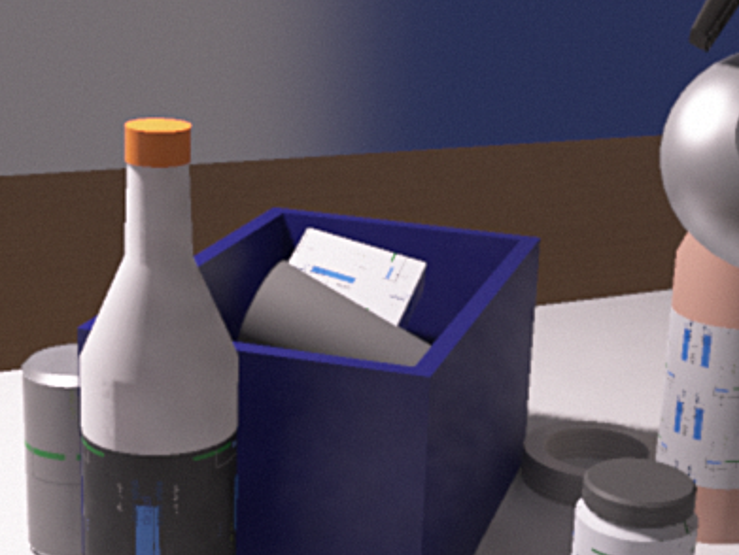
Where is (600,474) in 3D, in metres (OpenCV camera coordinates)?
(0.122, 0.104, 0.772)

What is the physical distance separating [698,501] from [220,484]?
1.214 ft

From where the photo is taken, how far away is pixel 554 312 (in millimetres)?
1425

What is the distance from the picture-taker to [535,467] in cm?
102.3

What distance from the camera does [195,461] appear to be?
0.709m

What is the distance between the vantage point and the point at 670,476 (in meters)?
0.772

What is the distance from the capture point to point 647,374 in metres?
1.265

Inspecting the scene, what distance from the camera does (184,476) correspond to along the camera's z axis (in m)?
0.709

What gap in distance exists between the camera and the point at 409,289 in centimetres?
99.8

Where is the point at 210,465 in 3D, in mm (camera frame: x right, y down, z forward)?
(-77, 91, 716)

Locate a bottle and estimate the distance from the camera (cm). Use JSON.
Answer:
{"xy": [159, 461], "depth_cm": 70.3}

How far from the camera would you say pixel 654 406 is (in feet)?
3.913
